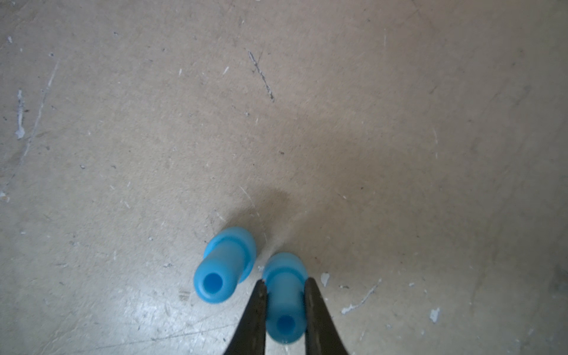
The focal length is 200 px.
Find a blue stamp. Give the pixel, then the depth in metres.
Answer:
(284,306), 0.081 metres

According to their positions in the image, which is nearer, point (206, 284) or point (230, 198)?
point (206, 284)

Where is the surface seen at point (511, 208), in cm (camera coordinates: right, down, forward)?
(14.6, 1.9, 12.7)

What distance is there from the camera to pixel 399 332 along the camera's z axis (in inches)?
4.78

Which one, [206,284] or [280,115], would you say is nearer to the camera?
[206,284]

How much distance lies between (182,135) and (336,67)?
101 millimetres

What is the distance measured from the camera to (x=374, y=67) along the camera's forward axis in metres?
0.125

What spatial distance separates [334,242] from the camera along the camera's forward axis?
0.396 feet

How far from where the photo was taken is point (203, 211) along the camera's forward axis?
117 mm

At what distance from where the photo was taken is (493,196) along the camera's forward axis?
0.415 feet

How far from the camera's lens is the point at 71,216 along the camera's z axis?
114mm

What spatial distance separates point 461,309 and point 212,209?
0.163 meters

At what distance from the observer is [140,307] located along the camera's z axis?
0.115 metres

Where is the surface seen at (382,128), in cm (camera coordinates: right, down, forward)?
(6.2, -2.8, 12.4)

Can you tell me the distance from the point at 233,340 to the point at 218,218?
2.56 inches

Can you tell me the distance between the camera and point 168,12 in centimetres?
11.9

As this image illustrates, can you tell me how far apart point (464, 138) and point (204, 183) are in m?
0.164
